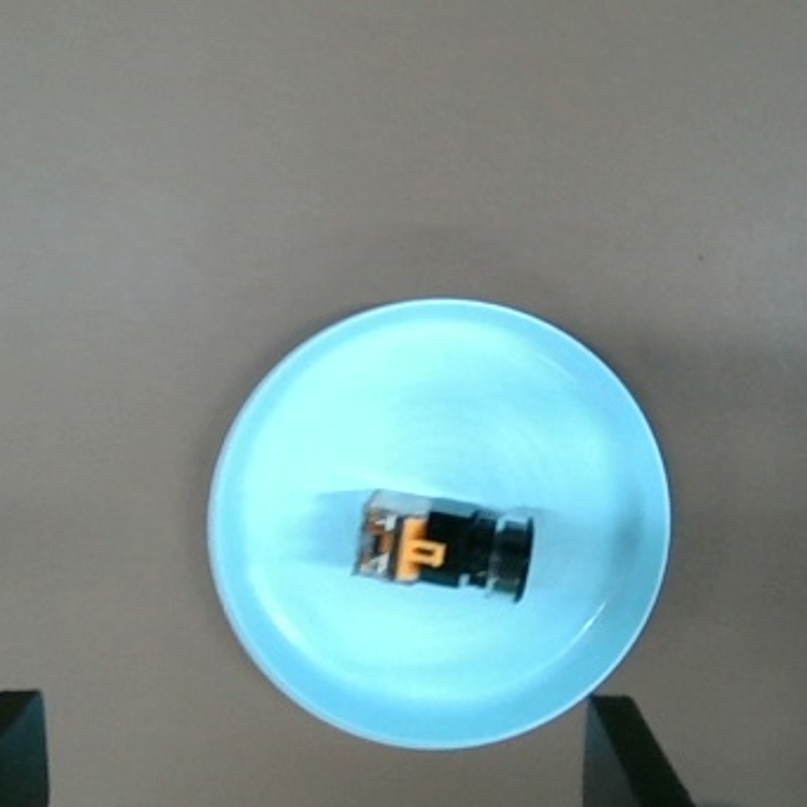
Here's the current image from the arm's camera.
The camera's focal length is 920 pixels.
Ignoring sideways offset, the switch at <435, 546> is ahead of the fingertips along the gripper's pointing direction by 18.7 centimeters.
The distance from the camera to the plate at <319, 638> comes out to 38.8 centimeters.
